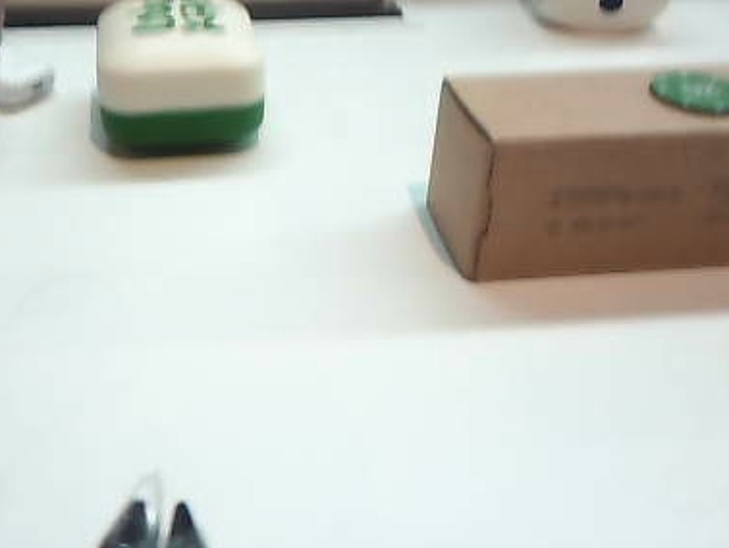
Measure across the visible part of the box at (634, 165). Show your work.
Actual size ≈ 8.5 cm
Edge pixels: (631, 72), (639, 269)
Size in pixels = √((639 - 631)² + (269 - 72)²) = 197 px
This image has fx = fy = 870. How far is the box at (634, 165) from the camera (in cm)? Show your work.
Distance = focal length × actual size / size in pixels = 870 × 8.5 / 197 = 37.5 cm
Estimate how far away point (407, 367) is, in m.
0.322
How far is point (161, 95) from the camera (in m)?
0.431
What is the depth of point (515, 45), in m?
0.588
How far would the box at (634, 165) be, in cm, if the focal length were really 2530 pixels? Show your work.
Distance = focal length × actual size / size in pixels = 2530 × 8.5 / 197 = 109.2 cm
